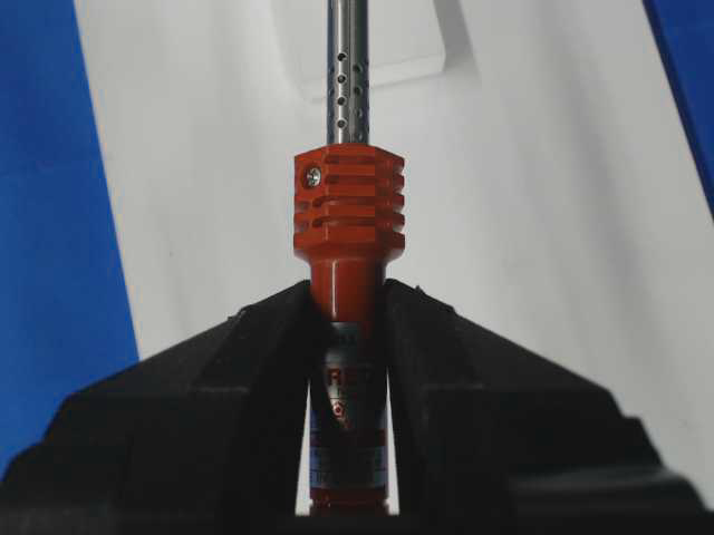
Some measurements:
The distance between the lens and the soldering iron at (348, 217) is 5.9 inches.
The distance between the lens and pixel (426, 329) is 4.4 inches.
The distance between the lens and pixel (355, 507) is 5.6 inches.
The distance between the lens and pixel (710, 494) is 10.0 inches.
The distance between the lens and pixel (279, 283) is 10.8 inches.
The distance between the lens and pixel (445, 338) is 4.2 inches.
